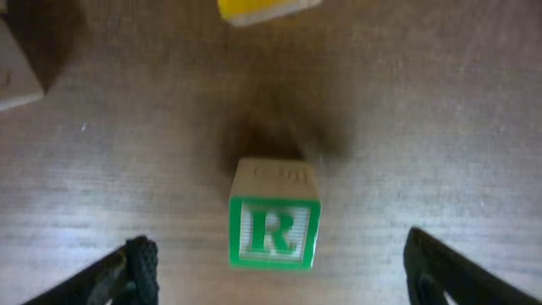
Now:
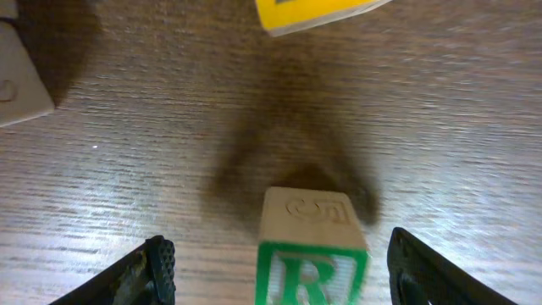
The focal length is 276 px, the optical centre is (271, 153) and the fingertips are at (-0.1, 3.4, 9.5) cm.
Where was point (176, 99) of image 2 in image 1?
[156, 84]
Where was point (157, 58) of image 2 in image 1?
[137, 47]
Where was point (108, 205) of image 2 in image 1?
[97, 182]
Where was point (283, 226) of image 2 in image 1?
[250, 185]
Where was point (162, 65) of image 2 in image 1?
[141, 53]
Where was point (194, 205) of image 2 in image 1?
[176, 178]
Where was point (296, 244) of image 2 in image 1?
[261, 198]
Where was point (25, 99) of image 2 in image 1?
[17, 84]
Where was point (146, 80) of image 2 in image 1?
[128, 67]
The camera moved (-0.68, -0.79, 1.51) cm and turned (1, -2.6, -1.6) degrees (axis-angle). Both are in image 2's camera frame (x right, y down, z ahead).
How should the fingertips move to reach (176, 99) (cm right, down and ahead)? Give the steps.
Match in image 1: (156, 84)
Lens distortion: small
Corrected for the turn = (156, 84) rotated by (-1, 2.6, 1.6) degrees = (173, 87)
Parallax in y = 87 - 99 = -12 px
Pixels from centre = 87 - 153 = -66 px
Depth = (focal length * move down - pixels from centre * move ahead) / parallax = (276 * (-0.79) - (-66) * 1.51) / (-12) = (-218.04 - (-99.66)) / (-12) = -118.38 / (-12) = 9.9 cm
Right of the camera = (x - centre x) * depth / focal length = (176 - 271) * 9.9 / 276 = -3.4 cm
Down from the camera = (y - centre y) * depth / focal length = (99 - 153) * 9.9 / 276 = -1.9 cm
Offset = (right, down, depth) - fingertips = (-3.4, -1.9, 9.9) - (-0.1, 3.4, 9.5) = (-3.3, -5.3, 0.4) cm
Would closing now pinch that exact spot? no
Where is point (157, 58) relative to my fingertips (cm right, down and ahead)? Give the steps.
Match in image 1: (137, 47)
Lens distortion: small
Corrected for the turn = (137, 47) rotated by (-1, 2.6, 1.6) degrees = (156, 51)
Parallax in y = 51 - 58 = -7 px, too small to triangulate
Depth ~ 8.9 cm
Right of the camera = (x - centre x) * depth / focal length = (157 - 271) * 8.9 / 276 = -3.7 cm
Down from the camera = (y - centre y) * depth / focal length = (58 - 153) * 8.9 / 276 = -3.1 cm
Offset = (right, down, depth) - fingertips = (-3.7, -3.1, 8.9) - (-0.1, 3.4, 9.5) = (-3.6, -6.5, -0.6) cm
Would closing now pinch that exact spot? no
